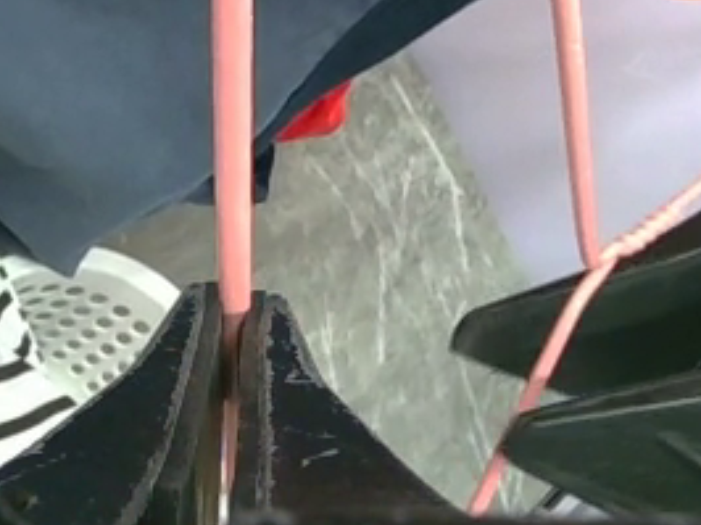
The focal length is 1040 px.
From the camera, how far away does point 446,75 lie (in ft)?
2.621

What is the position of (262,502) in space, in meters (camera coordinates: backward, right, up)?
(-0.077, -0.007, -0.017)

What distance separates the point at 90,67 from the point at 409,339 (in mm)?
392

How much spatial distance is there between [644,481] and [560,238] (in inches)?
22.23

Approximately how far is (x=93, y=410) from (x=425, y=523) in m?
0.068

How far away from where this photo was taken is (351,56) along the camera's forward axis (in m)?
0.294

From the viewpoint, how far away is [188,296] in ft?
0.450

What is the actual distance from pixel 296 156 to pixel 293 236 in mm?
58

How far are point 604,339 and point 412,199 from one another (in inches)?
18.20

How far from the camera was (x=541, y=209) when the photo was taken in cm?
79.7

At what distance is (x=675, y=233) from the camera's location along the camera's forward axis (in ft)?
0.921

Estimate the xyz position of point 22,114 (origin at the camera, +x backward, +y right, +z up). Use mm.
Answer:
(-323, -106, 47)

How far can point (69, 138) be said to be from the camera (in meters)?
0.320

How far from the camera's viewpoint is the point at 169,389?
10.2cm

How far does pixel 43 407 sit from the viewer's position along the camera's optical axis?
0.369 metres

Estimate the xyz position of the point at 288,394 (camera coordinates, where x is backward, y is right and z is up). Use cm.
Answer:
(-10.1, -0.6, -1.3)

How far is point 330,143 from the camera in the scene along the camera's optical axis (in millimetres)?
689

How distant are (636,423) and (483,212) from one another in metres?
0.558
